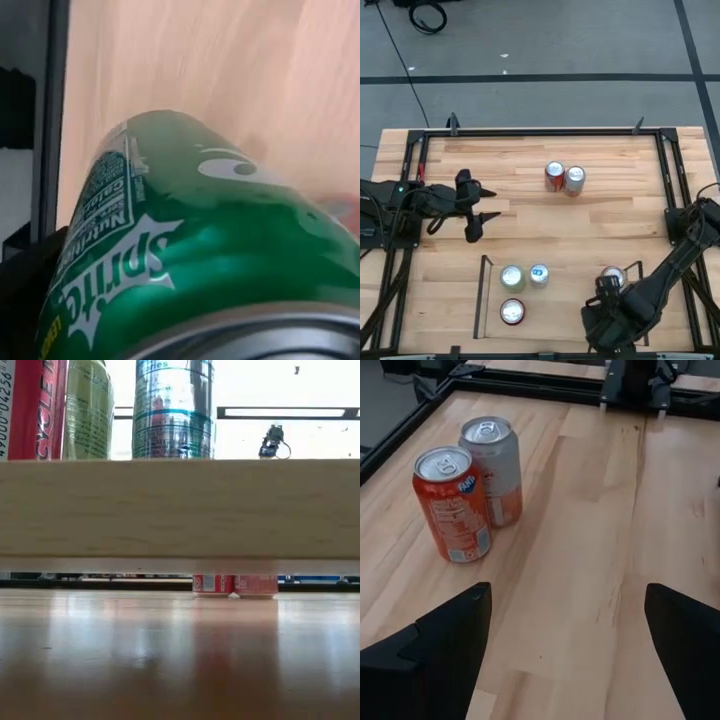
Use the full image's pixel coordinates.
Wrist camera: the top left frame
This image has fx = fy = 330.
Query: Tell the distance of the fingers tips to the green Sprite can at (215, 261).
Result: 2.3 inches.
